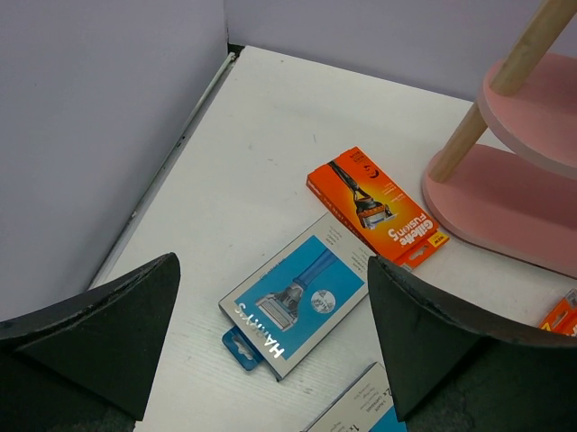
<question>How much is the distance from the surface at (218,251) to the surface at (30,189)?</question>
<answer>222 mm</answer>
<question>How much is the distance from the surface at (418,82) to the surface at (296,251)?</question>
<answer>435 mm</answer>
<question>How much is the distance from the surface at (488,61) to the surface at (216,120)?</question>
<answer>468 mm</answer>
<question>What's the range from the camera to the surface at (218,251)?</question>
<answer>481 mm</answer>
